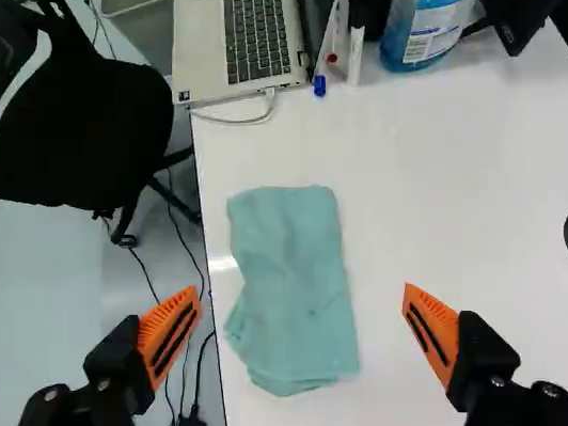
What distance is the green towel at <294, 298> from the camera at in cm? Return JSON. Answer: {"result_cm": 28}
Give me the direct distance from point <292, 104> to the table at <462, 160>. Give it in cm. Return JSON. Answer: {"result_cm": 26}
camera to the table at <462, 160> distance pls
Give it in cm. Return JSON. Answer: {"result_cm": 34}
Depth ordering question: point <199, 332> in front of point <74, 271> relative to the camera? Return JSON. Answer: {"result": true}
